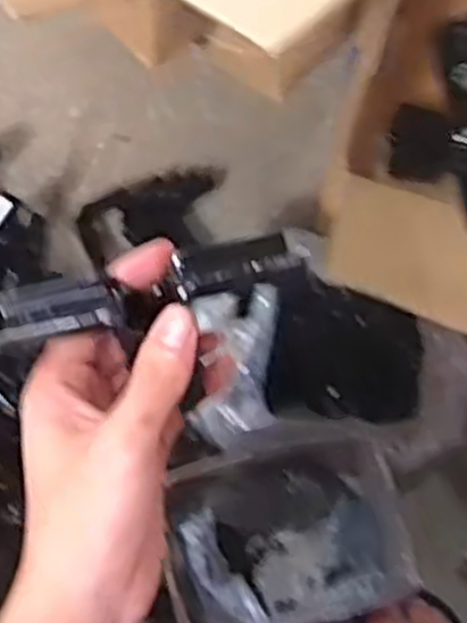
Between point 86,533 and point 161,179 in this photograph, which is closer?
point 86,533

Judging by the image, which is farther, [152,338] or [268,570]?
[268,570]

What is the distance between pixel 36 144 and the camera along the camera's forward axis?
956 mm

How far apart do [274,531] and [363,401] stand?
15.5 centimetres

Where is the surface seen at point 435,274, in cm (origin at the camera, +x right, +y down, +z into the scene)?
(16.7, -3.0, 75.6)

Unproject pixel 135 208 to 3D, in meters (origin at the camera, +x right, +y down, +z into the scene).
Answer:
(-0.100, -0.105, 0.909)

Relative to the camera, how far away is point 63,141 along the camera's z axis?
0.96 meters

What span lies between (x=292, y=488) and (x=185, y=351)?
1.659 feet

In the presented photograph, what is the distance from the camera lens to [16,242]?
857mm

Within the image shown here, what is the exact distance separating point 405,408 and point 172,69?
433mm

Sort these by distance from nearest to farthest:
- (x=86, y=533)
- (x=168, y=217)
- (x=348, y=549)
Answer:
(x=86, y=533) < (x=348, y=549) < (x=168, y=217)

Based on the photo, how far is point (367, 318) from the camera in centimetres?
87.8

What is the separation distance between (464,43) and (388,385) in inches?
16.87

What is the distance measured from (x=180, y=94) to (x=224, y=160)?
86 mm

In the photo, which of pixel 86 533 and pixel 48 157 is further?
pixel 48 157

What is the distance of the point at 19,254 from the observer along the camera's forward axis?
0.86 metres

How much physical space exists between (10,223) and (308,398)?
33.8 centimetres

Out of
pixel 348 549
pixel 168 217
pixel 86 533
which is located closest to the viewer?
pixel 86 533

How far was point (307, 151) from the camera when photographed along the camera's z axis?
992 millimetres

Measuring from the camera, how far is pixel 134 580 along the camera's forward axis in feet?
1.18

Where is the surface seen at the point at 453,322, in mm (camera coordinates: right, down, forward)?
(180, 10, 748)

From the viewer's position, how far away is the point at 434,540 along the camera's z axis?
0.84 metres

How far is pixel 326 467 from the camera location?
856 millimetres
